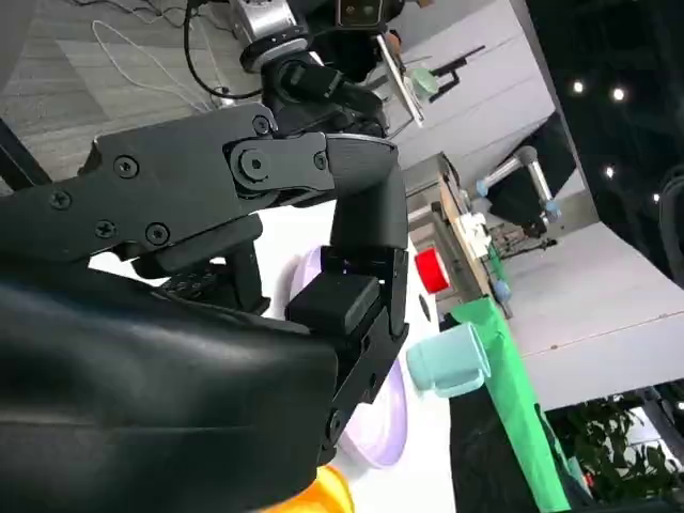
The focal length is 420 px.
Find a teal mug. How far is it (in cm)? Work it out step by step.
Pixel: (450, 362)
Edges: (436, 335), (460, 395)
Size in pixels = sqrt((460 - 436)^2 + (395 - 335)^2) = 65 px
Actual size: about 8.6 cm
Distance = focal length * actual size / size in pixels = 420 * 8.6 / 65 = 55.6 cm
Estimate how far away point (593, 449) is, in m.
3.77
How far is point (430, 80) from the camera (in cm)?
219.6
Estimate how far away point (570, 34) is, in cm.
328.4
